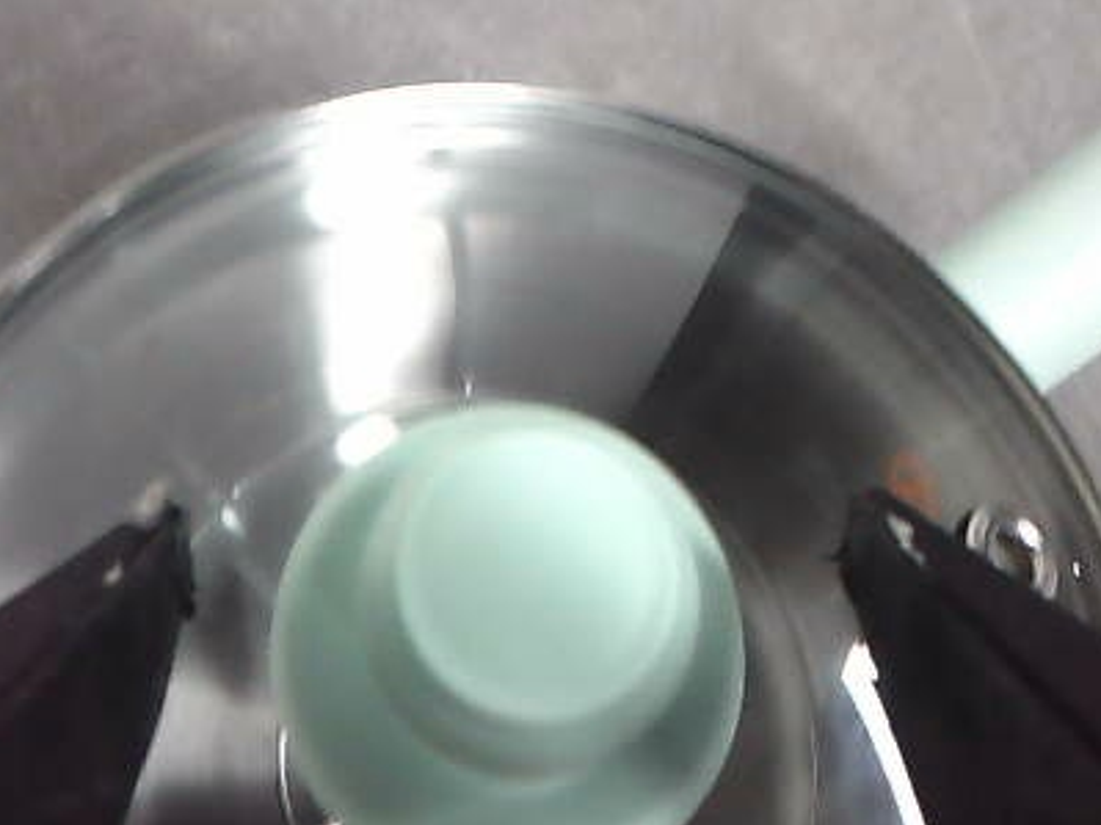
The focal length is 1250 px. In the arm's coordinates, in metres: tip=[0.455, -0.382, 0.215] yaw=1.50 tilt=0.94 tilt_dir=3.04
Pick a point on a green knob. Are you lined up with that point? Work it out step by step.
Green knob: pixel (506, 633)
Spot straight below the gripper: (530, 536)
Gap right in the image ≈ -0.003 m
Gap up in the image ≈ -0.011 m
Image right, in the arm's axes = (cos(yaw), sin(yaw)) = (cos(1.50), sin(1.50)) = (0.071, 0.997)
Image up, in the arm's axes = (-sin(yaw), cos(yaw)) = (-0.997, 0.071)
Move = gap right · image right + gap up · image up = -0.003 · (0.071, 0.997) + (-0.011) · (-0.997, 0.071) = (0.011, -0.004) m
Goal = tip + move = (0.455, -0.382) + (0.011, -0.004) = (0.466, -0.386) m
Length of the move = √(0.011² + (-0.004)²) = 0.012 m
Lined up (within 0.02 m)? 0.012 < 0.02, so yes
